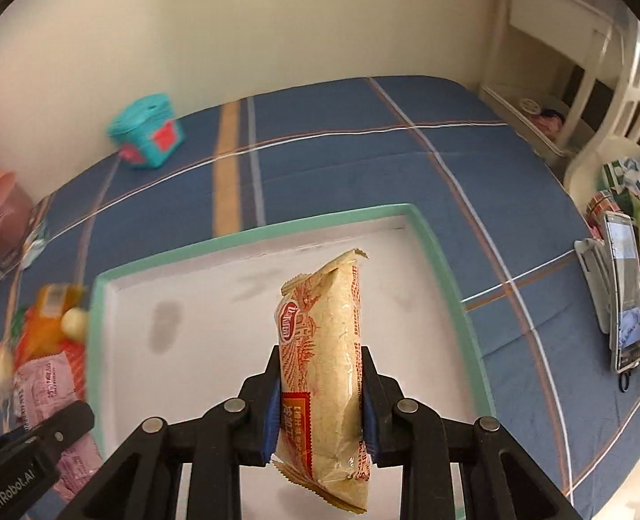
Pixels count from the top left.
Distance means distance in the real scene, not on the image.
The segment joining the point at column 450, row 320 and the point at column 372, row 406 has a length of 0.130m.
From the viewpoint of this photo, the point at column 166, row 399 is 0.172m away.
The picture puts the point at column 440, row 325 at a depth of 0.187m.
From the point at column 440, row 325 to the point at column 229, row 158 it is 0.279m.
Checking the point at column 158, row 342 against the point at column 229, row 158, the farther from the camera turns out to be the point at column 229, row 158.
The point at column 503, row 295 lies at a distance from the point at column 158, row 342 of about 0.296m.
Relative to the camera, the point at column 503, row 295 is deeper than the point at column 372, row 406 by 0.124m.
